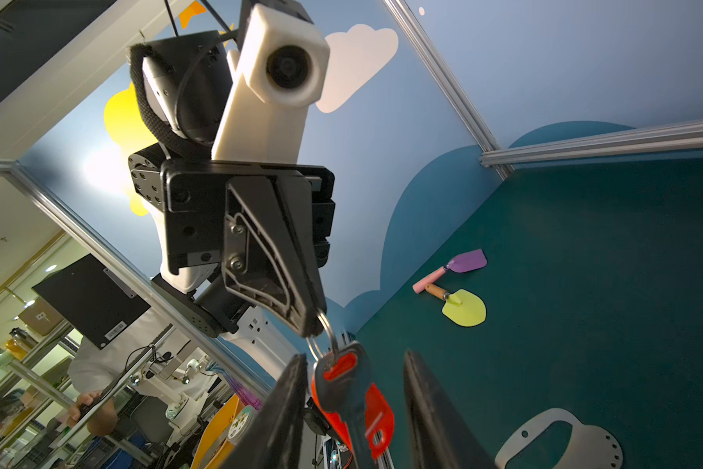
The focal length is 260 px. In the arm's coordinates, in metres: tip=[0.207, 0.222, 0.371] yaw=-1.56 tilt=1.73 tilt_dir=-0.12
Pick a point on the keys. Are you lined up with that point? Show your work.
Keys: at (352, 390)
Going straight down, the gripper lands: below the picture
Offset right in the picture ≈ -0.009 m
Offset up in the picture ≈ 0.004 m
Picture right, in the arm's axes = (cos(yaw), sin(yaw)) = (cos(-1.56), sin(-1.56)) = (0.011, -1.000)
Picture up, in the arm's axes = (-sin(yaw), cos(yaw)) = (1.000, 0.011)
Move = offset right · picture right + offset up · picture up = -0.009 · (0.011, -1.000) + 0.004 · (1.000, 0.011) = (0.004, 0.009) m
Target = tip + move = (0.207, 0.222) + (0.004, 0.009) = (0.211, 0.231) m
Distance to move = √(0.004² + 0.009²) = 0.010 m
Lined up (within 0.02 m)? 0.010 < 0.02, so yes
